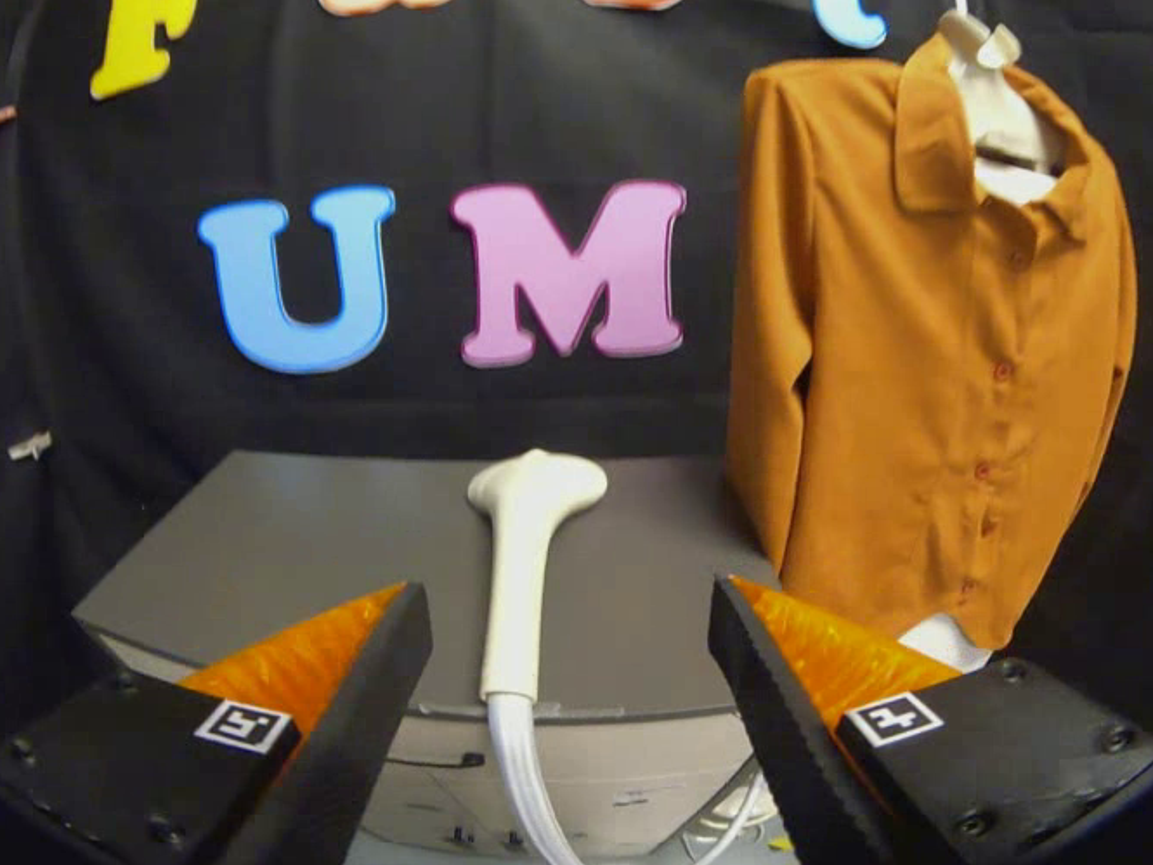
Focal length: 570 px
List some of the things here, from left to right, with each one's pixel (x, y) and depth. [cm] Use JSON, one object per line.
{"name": "blue letter U", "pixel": [241, 234], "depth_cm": 74.0}
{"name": "white garment steamer head", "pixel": [526, 496], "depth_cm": 41.9}
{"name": "pink letter M", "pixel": [625, 252], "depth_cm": 87.0}
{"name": "orange shirt", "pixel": [930, 368], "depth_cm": 36.3}
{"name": "white clothes hanger", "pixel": [1018, 153], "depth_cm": 32.3}

